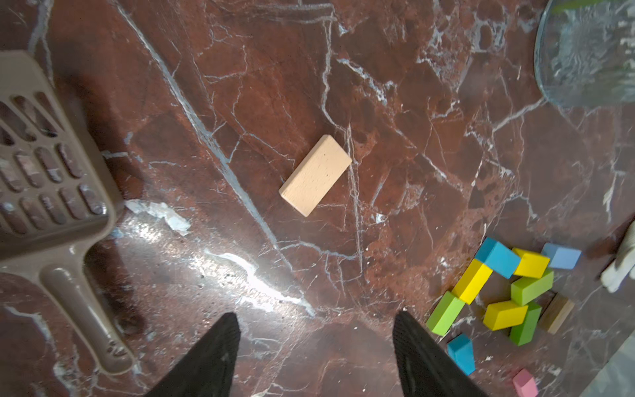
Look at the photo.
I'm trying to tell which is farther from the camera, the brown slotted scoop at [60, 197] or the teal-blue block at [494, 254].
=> The teal-blue block is the farther one.
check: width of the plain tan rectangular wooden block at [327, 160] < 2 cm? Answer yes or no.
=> no
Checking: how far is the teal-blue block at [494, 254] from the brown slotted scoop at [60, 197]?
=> Somewhere around 40.9 cm.
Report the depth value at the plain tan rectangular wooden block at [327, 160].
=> The camera is 17.8 cm from the plain tan rectangular wooden block at [327, 160].
